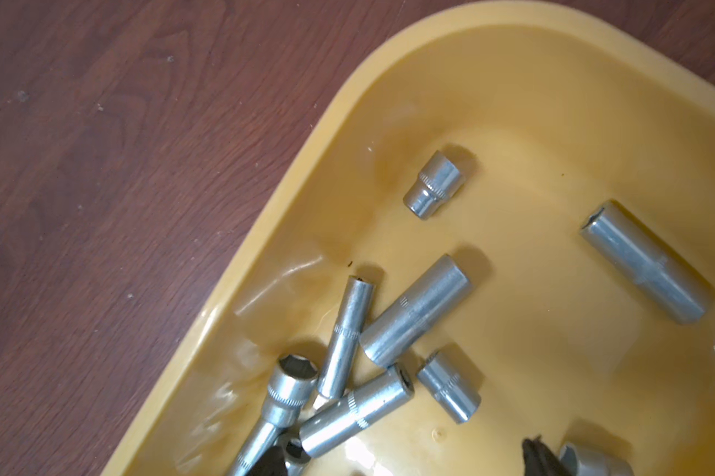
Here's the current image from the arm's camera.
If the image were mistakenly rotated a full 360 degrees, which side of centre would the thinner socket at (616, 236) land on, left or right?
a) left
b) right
b)
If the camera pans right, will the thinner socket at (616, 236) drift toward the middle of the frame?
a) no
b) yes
b)
